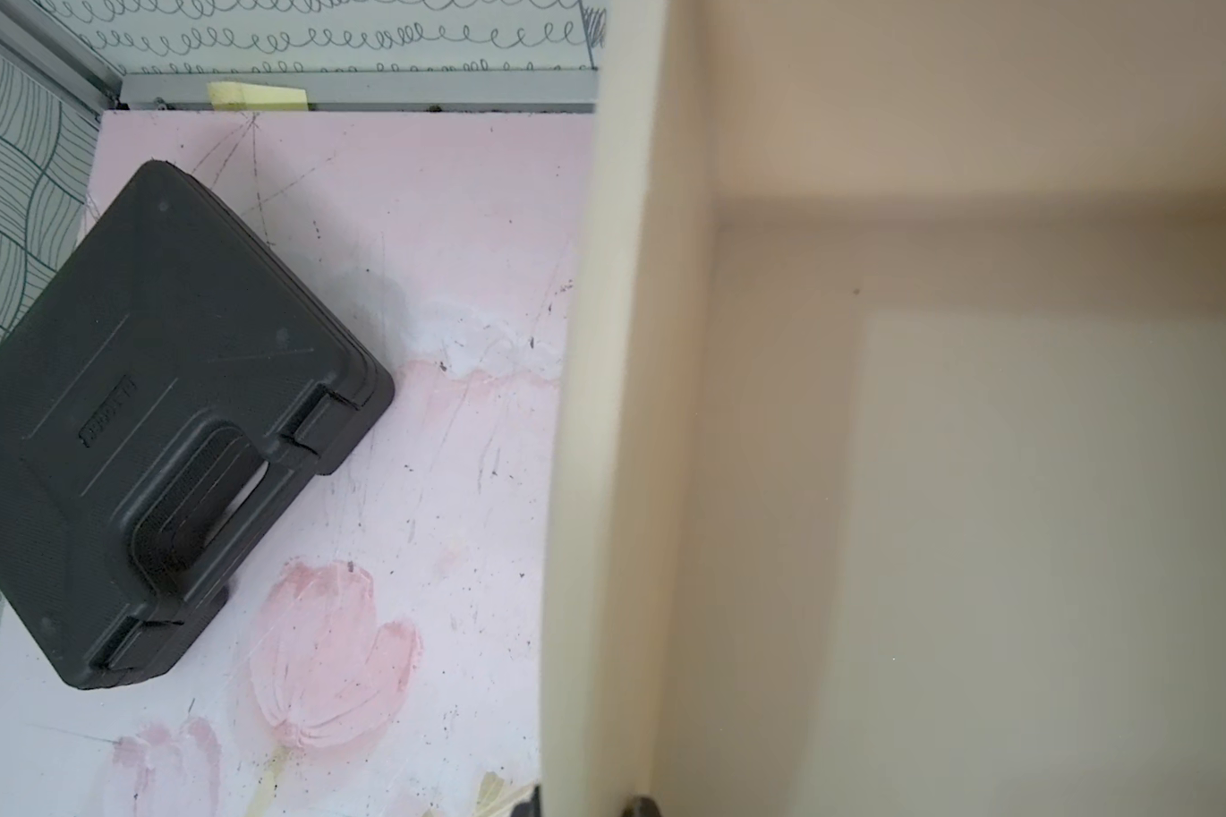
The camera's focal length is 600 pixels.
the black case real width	9.0 in
